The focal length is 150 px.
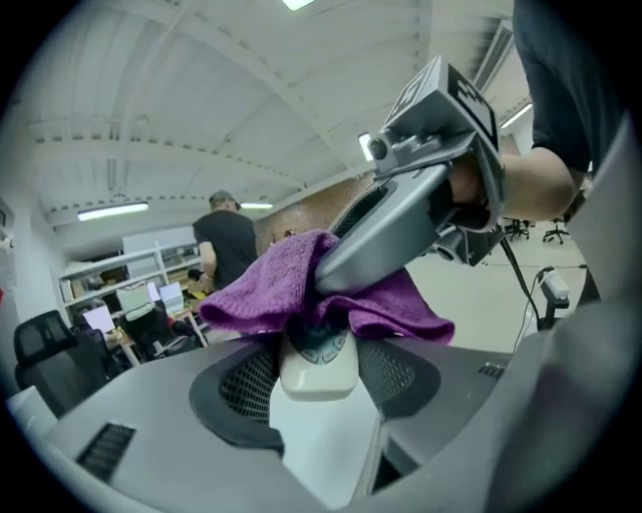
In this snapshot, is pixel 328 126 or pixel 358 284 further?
pixel 328 126

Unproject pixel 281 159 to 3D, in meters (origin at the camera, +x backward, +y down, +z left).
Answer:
(-2.931, -2.063, 0.835)

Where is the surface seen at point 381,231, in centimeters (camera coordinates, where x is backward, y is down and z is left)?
(-7.3, -1.1, -3.1)

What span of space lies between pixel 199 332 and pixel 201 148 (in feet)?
8.839

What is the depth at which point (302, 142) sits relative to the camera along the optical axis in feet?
8.403

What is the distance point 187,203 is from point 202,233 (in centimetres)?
339.4

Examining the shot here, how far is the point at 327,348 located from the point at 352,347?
16mm

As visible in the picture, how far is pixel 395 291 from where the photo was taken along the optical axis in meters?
0.095

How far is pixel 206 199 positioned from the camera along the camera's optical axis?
3244mm

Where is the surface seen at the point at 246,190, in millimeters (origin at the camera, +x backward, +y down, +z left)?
(-3763, -1757, 2026)

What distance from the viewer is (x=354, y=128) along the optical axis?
2452 mm

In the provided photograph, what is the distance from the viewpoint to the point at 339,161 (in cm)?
376.3

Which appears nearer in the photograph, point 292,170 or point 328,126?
point 328,126

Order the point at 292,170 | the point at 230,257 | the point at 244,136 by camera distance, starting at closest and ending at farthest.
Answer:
the point at 230,257 → the point at 244,136 → the point at 292,170

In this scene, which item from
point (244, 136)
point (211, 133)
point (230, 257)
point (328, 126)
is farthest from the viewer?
point (328, 126)

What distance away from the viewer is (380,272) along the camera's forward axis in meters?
0.081

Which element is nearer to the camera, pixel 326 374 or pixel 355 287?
pixel 326 374

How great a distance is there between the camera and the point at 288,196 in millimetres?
5121

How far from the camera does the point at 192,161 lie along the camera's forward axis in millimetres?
1659

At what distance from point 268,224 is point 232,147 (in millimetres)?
3489

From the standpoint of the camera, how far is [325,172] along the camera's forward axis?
4.274m

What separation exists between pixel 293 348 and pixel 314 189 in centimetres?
505.9

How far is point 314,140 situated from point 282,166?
1023mm
